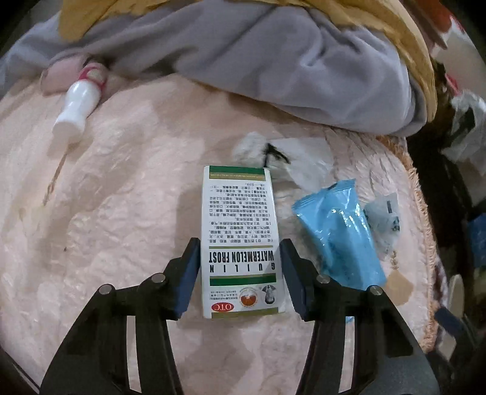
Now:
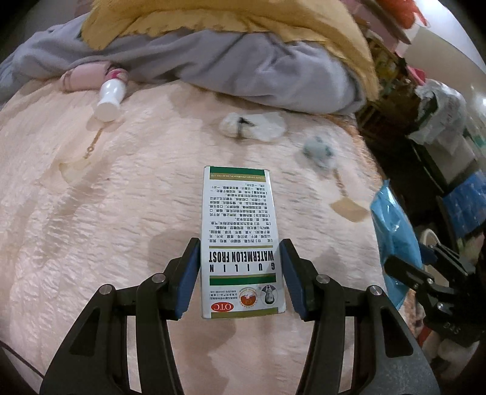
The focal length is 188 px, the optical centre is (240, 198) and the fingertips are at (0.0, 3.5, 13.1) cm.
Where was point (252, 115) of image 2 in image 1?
[285, 140]
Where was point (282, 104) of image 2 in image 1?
[334, 123]
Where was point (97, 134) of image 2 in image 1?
[60, 163]
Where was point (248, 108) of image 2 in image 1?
[279, 122]
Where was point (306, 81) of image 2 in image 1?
[374, 91]
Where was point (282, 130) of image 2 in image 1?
[331, 169]
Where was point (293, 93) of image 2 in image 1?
[354, 109]
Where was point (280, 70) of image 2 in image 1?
[334, 69]
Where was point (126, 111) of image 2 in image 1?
[94, 128]
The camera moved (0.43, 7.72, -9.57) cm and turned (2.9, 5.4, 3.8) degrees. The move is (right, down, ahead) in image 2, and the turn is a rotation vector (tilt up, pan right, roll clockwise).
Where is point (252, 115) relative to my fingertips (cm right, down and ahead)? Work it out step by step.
Match in image 1: (285, 140)
Lens distortion: too large to triangulate
Depth ≈ 26.0 cm
Right of the camera ≈ 1.8 cm
Down from the camera ≈ -12.4 cm
Offset = (right, down, depth) − fingertips = (1.8, -12.4, 26.0) − (0.0, 3.5, 13.1) = (1.8, -15.9, 12.9) cm
Is that point where the fingertips would close? no
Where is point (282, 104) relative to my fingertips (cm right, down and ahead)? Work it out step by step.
Match in image 1: (334, 123)
Lens distortion: too large to triangulate
Depth ≈ 26.7 cm
Right of the camera ≈ 6.7 cm
Down from the camera ≈ -15.0 cm
Offset = (right, down, depth) − fingertips = (6.7, -15.0, 26.7) − (0.0, 3.5, 13.1) = (6.7, -18.5, 13.6) cm
Is that point where the fingertips would close? no
